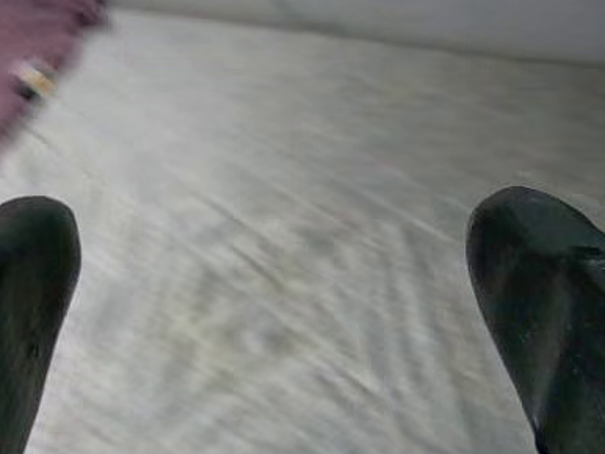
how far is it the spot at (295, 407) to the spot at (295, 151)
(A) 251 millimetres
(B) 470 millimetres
B
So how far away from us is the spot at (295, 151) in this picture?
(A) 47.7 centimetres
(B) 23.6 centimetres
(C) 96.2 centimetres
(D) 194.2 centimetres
C
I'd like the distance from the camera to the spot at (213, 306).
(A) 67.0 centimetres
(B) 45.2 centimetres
A
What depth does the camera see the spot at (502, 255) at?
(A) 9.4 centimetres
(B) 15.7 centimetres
A
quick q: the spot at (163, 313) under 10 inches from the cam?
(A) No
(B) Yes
A
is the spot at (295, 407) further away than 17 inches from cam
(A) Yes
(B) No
A
